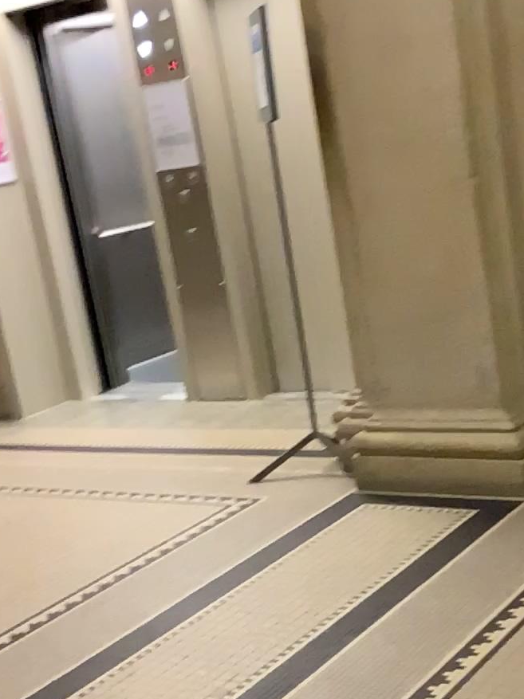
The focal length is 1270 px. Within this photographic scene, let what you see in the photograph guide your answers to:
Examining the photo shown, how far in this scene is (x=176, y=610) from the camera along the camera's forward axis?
12.8 ft

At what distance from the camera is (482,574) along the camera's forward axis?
373 centimetres

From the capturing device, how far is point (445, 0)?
428 centimetres

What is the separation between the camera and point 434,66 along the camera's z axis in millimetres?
4332

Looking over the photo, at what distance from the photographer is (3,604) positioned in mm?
4182

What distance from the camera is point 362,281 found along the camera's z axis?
4.75 m

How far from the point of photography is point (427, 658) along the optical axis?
3248 millimetres
